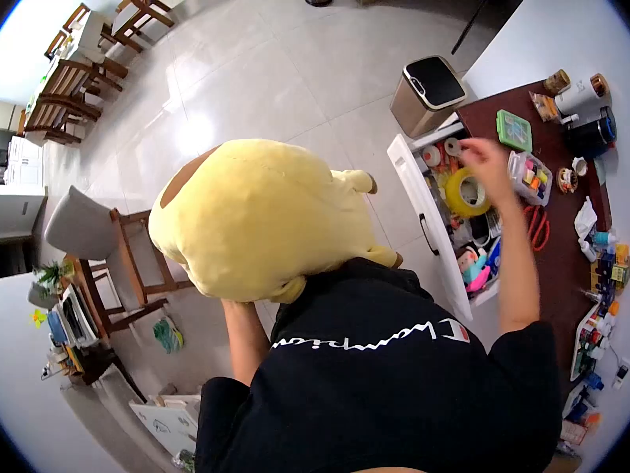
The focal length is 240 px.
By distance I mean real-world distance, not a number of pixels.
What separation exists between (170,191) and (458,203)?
0.636 meters

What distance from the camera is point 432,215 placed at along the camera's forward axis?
505 millimetres

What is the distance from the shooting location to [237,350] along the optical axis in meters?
0.359

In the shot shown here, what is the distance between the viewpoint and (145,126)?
4.936ft

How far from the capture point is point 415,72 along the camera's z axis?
77.2 centimetres

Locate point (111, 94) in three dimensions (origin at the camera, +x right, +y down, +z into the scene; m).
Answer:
(-1.953, -1.325, 1.388)

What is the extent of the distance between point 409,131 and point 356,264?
0.984 metres

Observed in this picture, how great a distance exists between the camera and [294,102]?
1.232m

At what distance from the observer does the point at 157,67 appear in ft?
4.826

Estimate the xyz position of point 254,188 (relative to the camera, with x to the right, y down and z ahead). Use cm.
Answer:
(-8.4, -6.5, 32.3)

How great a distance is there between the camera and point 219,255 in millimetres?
310

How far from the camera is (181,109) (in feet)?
4.632

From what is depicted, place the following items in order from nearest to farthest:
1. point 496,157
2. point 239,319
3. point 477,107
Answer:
point 496,157 → point 239,319 → point 477,107

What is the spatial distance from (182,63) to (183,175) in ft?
6.179

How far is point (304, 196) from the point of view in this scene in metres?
0.375

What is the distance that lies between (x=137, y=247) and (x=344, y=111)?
125.1 cm

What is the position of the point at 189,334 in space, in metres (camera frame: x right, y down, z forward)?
(-0.950, 0.753, 1.561)

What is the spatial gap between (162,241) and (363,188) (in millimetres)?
550

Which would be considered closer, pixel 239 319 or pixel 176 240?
pixel 176 240

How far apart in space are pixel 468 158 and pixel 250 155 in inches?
13.77

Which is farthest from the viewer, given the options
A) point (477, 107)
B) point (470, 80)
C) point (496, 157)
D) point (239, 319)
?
point (470, 80)

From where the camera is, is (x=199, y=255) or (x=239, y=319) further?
(x=239, y=319)

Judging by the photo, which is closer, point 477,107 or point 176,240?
point 176,240
